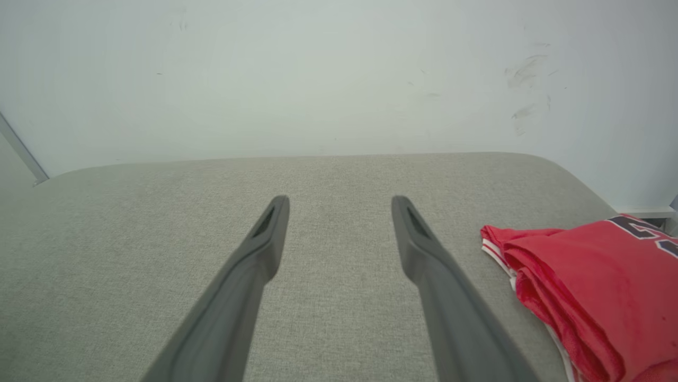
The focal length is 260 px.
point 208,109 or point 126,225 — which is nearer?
point 126,225

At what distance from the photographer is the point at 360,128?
0.643m

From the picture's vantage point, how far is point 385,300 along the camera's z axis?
243 mm

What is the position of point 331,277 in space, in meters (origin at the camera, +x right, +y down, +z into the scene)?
(-0.006, 0.091, 0.265)

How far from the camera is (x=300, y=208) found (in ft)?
1.187

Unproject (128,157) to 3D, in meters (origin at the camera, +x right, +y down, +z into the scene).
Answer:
(-0.636, -0.095, 0.768)

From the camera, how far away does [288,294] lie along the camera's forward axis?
0.254m

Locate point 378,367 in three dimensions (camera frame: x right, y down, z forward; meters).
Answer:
(0.032, 0.142, 0.202)

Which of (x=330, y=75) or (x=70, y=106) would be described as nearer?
(x=330, y=75)

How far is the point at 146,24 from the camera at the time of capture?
1.847ft

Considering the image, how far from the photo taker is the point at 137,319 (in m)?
0.246

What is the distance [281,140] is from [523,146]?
606mm

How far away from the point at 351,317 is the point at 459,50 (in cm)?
55.9

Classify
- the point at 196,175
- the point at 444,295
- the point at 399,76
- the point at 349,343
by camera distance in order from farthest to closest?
the point at 399,76 → the point at 196,175 → the point at 349,343 → the point at 444,295

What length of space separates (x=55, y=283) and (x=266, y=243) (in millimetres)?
382

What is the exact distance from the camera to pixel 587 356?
0.175m

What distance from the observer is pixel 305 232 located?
0.322 metres

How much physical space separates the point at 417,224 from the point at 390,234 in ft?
0.733

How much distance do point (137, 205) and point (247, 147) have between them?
0.336 metres

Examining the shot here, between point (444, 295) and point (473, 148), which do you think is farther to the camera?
point (473, 148)

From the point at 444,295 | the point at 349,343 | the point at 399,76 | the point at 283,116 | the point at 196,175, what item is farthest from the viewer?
the point at 283,116

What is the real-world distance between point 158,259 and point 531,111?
0.758 meters

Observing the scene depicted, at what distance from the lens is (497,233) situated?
0.280 meters
